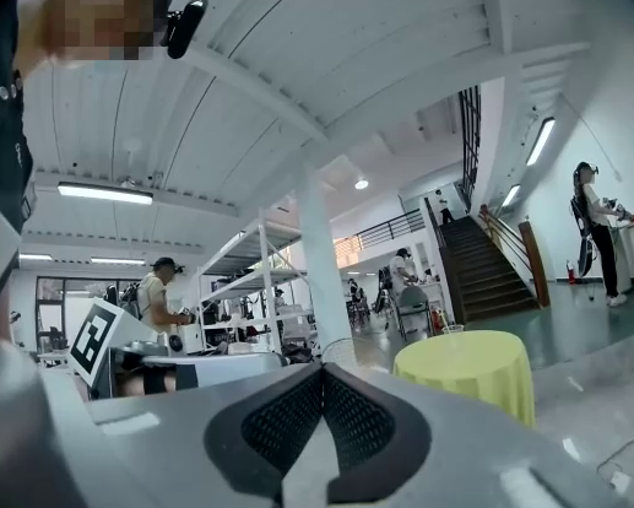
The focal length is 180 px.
1. What distance separates the table at (469, 367) from the camera? Tell me briefly.
Close to 0.48 m.
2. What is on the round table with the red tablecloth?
The tablecloth is actually yellow-green, and a clear cup seems to be standing on it.
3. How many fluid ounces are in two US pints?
32 fluid ounces
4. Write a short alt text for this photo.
A wide-angle view from a gripper in a bright, white-walled workspace with people, shelves and a staircase.
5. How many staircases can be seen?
There is one staircase.
6. what depth is pixel (456, 138) at
Tell me briefly.
About 5.40 m.
